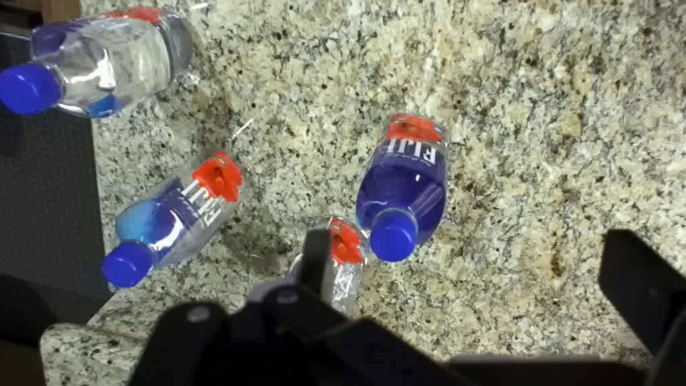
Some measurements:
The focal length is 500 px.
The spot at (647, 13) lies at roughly 38.8 centimeters from the camera.
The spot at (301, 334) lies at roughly 10.4 centimeters from the camera.
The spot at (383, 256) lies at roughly 32.7 centimeters from the camera.
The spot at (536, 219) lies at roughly 48.8 centimeters from the camera.
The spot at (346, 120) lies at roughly 48.4 centimeters from the camera.
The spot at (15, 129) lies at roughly 164.8 centimeters from the camera.
